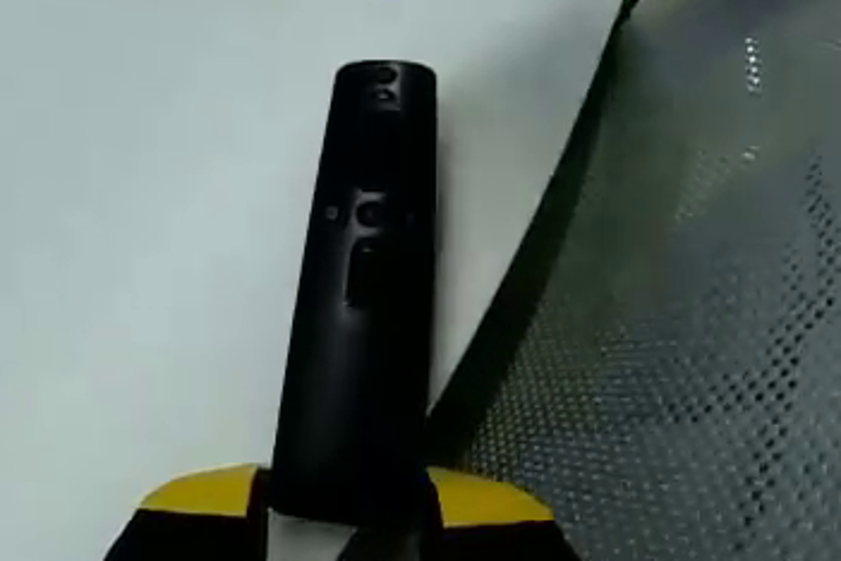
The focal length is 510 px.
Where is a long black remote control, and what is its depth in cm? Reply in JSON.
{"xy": [348, 463], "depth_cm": 10.5}
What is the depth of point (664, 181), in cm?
15.7
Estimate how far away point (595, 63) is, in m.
0.212
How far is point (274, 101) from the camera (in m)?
0.193
